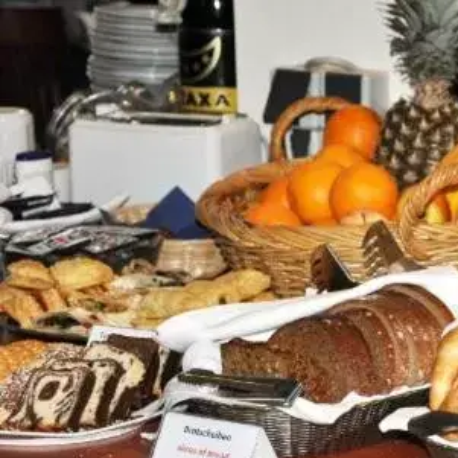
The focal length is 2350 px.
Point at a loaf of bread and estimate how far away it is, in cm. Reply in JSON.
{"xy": [350, 346], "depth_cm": 238.1}
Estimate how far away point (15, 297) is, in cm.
285.7
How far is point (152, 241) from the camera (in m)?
3.10
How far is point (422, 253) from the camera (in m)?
2.74
